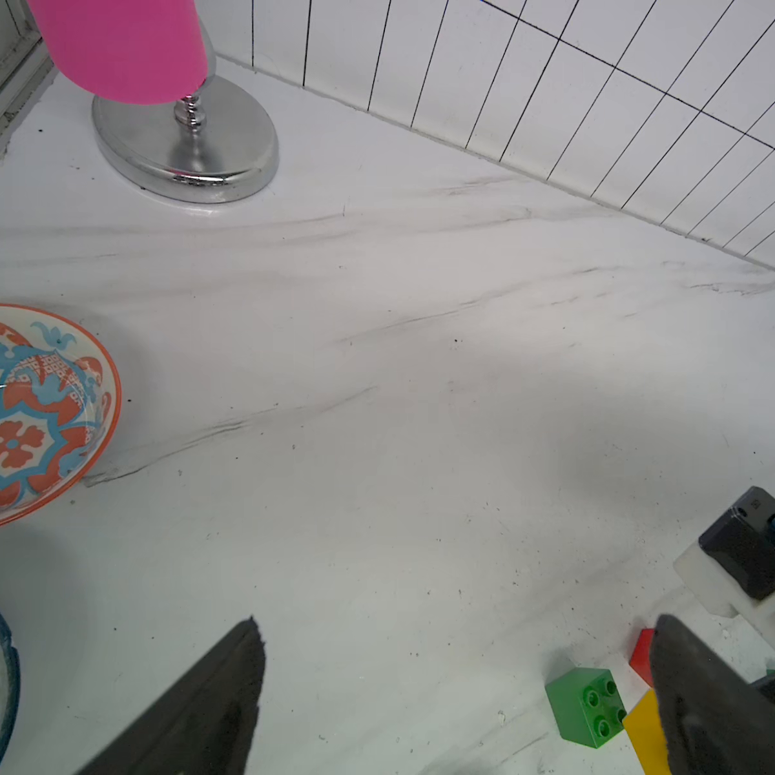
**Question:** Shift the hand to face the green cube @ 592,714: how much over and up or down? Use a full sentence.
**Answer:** For a straight-on approach to the green cube @ 592,714, shift the end effector 2.9 centimeters to the right and 0.1 centimeters down.

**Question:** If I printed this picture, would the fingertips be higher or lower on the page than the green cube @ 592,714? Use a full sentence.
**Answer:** In the picture, the fingertips appear higher than the green cube @ 592,714.

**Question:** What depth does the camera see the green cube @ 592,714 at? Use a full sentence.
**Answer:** The distance from the camera to the green cube @ 592,714 is 8.3 centimeters.

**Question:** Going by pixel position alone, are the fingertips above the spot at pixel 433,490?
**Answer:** No.

